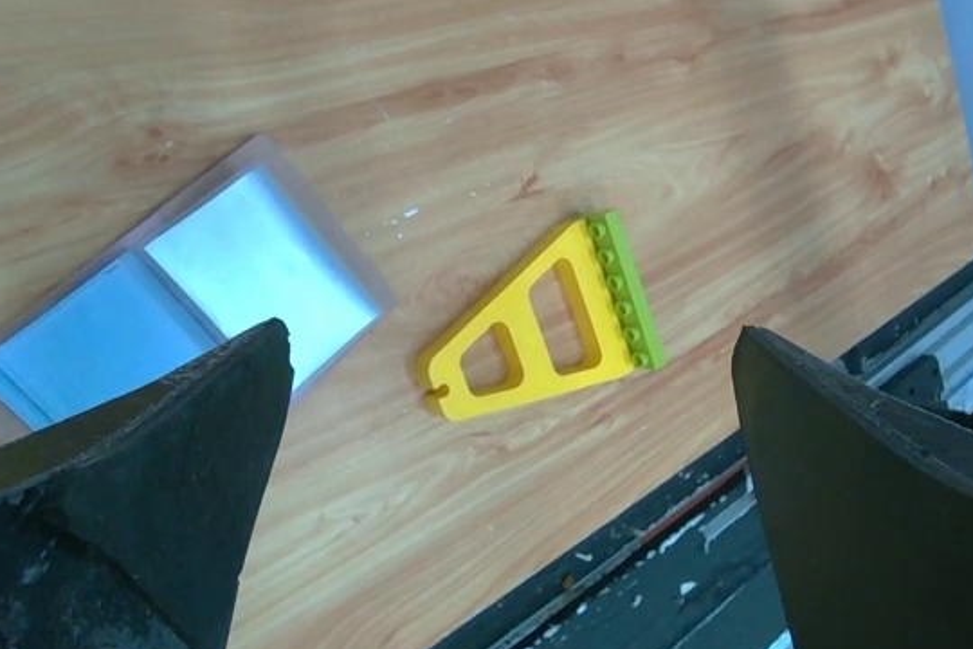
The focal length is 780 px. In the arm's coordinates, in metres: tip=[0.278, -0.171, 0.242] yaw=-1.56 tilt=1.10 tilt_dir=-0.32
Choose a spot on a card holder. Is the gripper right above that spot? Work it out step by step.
Card holder: at (193, 292)
Spot straight below the gripper: (226, 333)
Offset right in the picture ≈ -0.017 m
Offset up in the picture ≈ 0.016 m
Picture right, in the arm's axes = (cos(yaw), sin(yaw)) = (cos(-1.56), sin(-1.56)) = (0.011, -1.000)
Picture up, in the arm's axes = (-sin(yaw), cos(yaw)) = (1.000, 0.011)
Move = offset right × picture right + offset up × picture up = -0.017 × (0.011, -1.000) + 0.016 × (1.000, 0.011) = (0.016, 0.017) m
Goal = tip + move = (0.278, -0.171) + (0.016, 0.017) = (0.294, -0.154) m
Length of the move = √(0.016² + 0.017²) = 0.023 m
Lined up (within 0.02 m)? 0.023 ≥ 0.02, so no
